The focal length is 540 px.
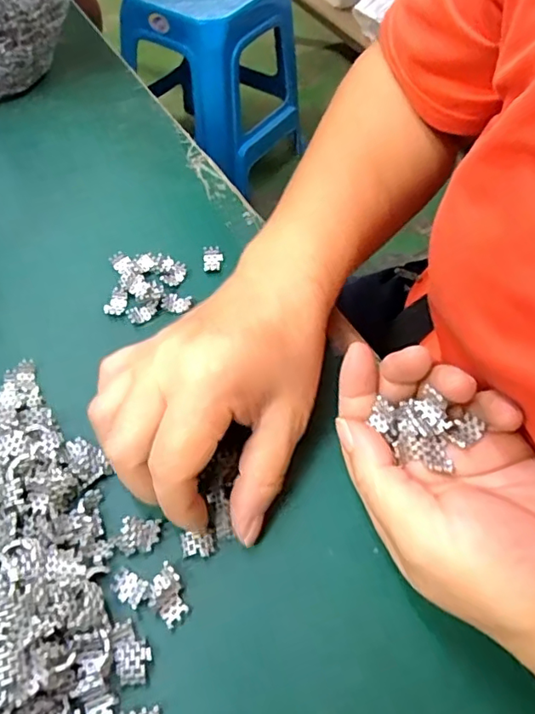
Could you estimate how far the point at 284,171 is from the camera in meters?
1.38

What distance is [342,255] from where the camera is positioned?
0.27 metres

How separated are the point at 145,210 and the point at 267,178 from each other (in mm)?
1038

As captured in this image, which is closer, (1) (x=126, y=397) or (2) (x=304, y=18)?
(1) (x=126, y=397)

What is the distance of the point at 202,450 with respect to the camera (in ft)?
0.73

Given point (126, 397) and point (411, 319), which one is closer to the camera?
point (126, 397)

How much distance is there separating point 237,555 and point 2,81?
0.42 metres

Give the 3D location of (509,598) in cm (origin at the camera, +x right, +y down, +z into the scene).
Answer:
(7.5, 7.4, 19.8)

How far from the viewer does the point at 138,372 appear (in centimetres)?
24.4

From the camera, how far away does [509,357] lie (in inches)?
8.59

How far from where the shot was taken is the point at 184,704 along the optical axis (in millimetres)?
232

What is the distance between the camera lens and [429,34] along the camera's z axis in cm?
24.4

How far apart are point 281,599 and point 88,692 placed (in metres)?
0.08

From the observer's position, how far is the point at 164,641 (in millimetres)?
241

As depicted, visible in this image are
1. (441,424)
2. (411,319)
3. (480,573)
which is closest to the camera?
(480,573)

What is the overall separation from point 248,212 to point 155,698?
10.38 inches

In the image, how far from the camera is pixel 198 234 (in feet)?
1.17

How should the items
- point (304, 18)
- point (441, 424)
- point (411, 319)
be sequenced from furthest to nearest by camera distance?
point (304, 18) > point (411, 319) > point (441, 424)

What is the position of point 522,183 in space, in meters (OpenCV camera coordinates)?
(0.091, -0.064, 0.198)

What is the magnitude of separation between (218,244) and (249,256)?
7.9 centimetres

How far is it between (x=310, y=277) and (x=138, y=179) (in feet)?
0.67

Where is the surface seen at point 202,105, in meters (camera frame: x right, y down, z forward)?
(-0.135, -0.529, 1.056)
